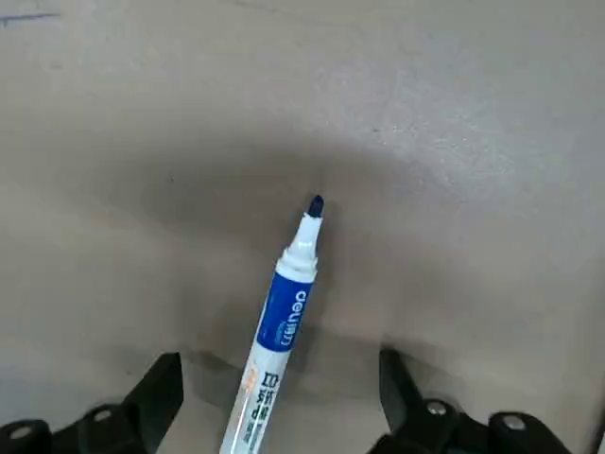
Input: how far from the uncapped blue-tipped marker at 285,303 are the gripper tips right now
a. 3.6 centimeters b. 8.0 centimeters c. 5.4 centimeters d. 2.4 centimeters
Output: a.
